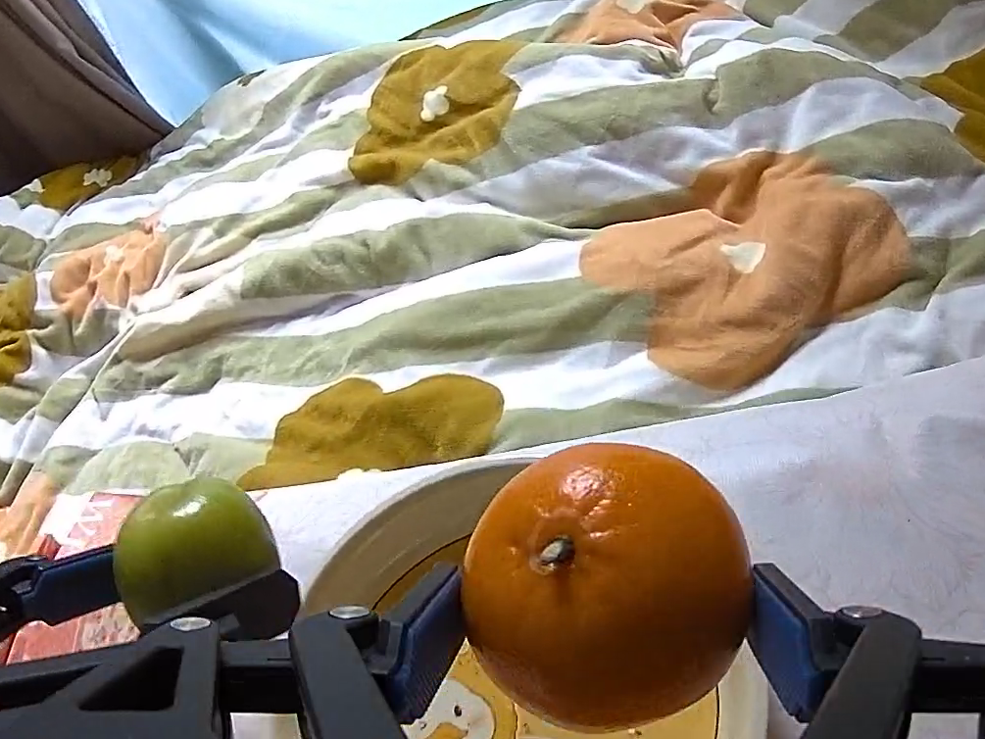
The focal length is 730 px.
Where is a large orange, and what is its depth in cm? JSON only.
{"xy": [608, 573], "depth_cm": 11.7}
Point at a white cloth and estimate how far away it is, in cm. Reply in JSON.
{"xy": [957, 498], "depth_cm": 27.1}
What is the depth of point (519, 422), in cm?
58.2
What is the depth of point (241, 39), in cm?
128.3
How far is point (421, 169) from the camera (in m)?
0.82
